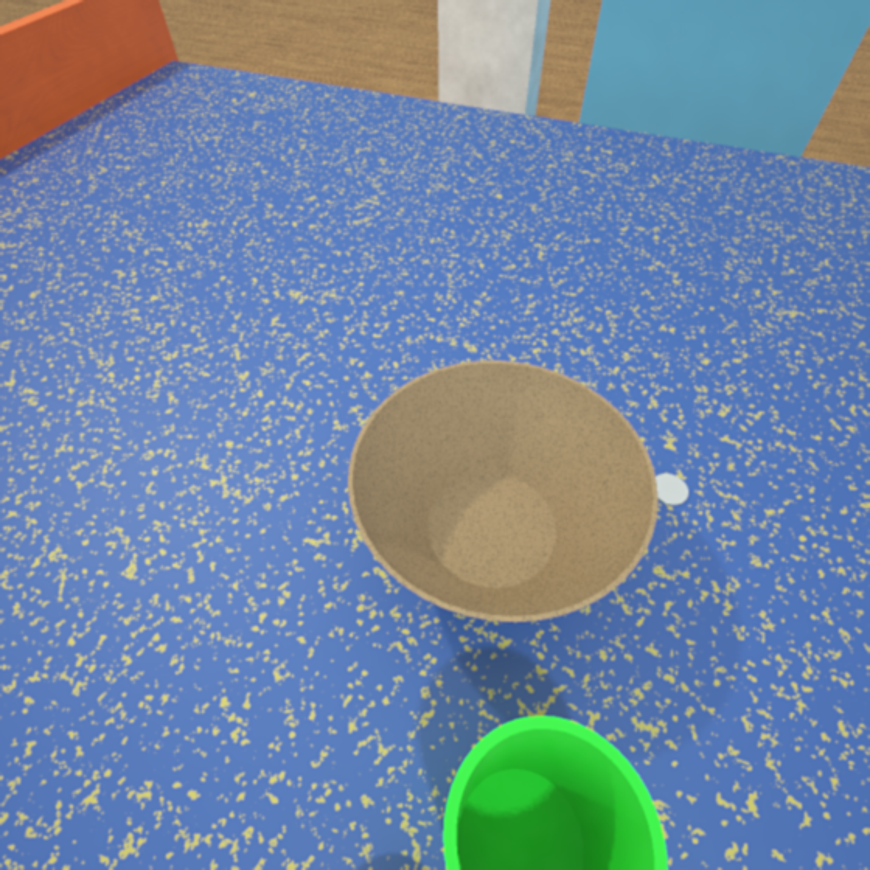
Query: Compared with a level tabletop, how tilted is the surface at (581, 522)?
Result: approx. 55°
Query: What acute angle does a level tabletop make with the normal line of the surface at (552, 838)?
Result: approx. 90°
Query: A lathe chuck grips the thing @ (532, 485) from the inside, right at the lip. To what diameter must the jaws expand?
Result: approx. 6 inches
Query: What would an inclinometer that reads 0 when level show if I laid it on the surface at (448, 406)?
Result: approx. 60°
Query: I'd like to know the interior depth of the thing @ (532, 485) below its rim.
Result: approx. 3 inches
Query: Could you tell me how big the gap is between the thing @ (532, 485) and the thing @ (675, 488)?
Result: approx. 2 inches
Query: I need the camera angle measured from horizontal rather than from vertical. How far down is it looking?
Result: approx. 53°
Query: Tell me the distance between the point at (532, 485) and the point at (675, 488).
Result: approx. 4 inches
